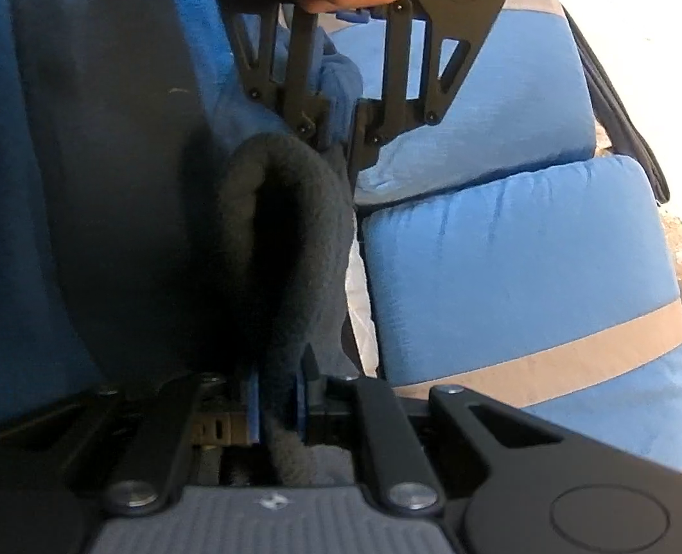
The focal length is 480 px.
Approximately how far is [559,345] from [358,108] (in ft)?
0.90

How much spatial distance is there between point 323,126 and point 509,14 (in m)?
0.34

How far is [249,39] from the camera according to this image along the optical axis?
0.544 feet

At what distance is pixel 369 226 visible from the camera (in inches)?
16.42

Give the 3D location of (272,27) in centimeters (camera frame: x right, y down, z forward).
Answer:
(-2.3, -9.3, 16.0)

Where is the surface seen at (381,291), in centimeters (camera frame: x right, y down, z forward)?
(3.3, 1.2, 39.8)

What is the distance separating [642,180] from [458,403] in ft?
1.48

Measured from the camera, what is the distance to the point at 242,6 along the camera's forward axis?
0.15 m

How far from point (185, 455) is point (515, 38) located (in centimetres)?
46.5

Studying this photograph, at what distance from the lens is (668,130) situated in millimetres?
646

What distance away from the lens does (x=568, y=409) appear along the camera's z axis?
1.157 ft

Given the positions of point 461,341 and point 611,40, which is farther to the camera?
point 611,40

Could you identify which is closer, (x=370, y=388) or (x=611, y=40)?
(x=370, y=388)

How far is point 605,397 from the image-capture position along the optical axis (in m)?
0.35

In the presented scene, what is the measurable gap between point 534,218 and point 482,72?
139mm

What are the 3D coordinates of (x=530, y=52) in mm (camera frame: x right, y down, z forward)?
(192, -212, 405)

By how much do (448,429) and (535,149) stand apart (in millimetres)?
404

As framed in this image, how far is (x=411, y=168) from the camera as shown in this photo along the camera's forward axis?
40.5 cm

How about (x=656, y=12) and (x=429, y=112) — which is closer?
(x=429, y=112)

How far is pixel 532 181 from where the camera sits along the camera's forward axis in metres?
0.40

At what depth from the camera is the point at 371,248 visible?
41.0 centimetres

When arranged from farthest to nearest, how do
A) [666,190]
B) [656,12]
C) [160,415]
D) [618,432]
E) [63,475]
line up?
1. [656,12]
2. [666,190]
3. [618,432]
4. [160,415]
5. [63,475]

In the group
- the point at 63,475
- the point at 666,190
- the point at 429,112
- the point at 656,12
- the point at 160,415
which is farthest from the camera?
the point at 656,12
